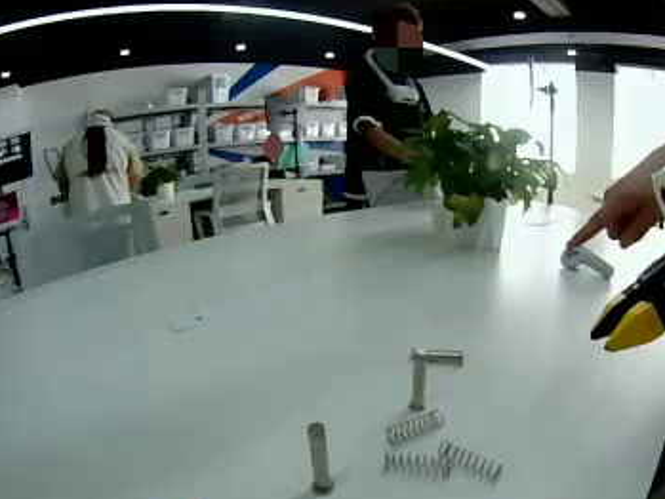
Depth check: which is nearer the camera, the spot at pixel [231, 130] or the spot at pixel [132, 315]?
The spot at pixel [132, 315].

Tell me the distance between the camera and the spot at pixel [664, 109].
3.32 metres.

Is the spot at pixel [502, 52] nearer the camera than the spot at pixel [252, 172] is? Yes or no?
No.

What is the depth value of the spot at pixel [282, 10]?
3.95 metres.

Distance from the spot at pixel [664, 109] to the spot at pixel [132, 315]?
5.23 metres.

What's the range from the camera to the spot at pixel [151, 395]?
0.39 metres.

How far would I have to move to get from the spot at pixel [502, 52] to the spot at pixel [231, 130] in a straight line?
3.80 metres.

